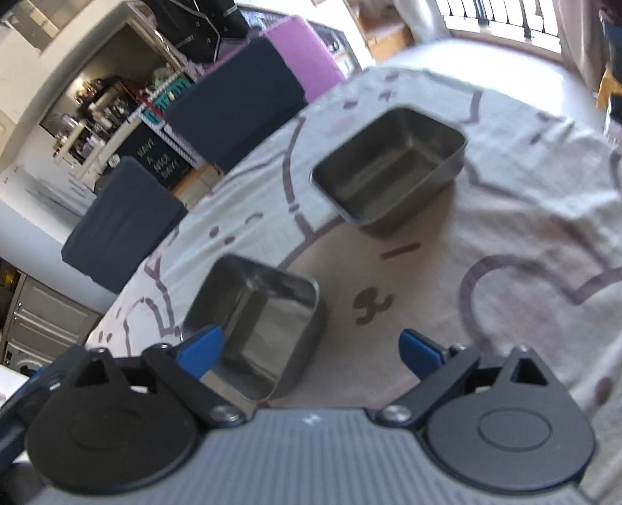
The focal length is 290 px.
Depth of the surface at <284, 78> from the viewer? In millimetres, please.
Around 735 mm
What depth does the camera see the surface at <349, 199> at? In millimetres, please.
Around 300 mm
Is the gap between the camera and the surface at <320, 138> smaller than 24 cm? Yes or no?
No
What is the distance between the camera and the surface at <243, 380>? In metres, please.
Around 0.235 m
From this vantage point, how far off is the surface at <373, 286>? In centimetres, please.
Around 24.4 cm
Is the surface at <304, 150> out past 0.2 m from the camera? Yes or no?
Yes
